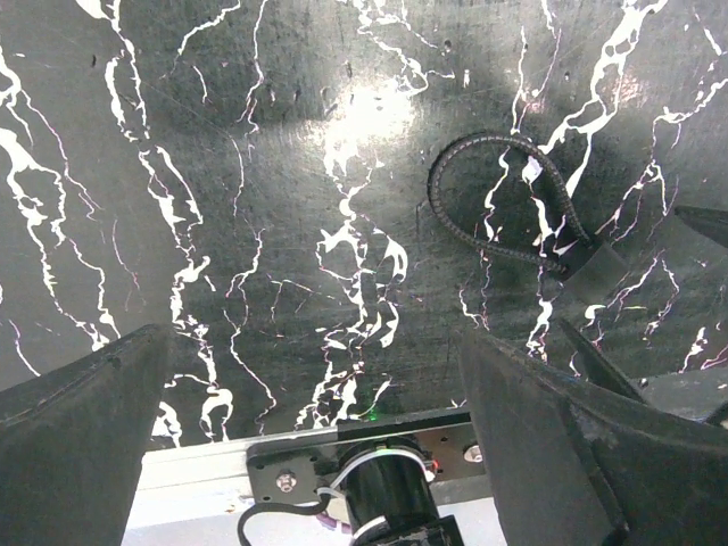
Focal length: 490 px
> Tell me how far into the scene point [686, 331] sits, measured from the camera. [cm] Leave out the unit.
37
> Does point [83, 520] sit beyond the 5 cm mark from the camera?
Yes.
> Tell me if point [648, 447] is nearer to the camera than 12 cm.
Yes.
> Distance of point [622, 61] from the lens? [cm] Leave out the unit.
25
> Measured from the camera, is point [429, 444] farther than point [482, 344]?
Yes.
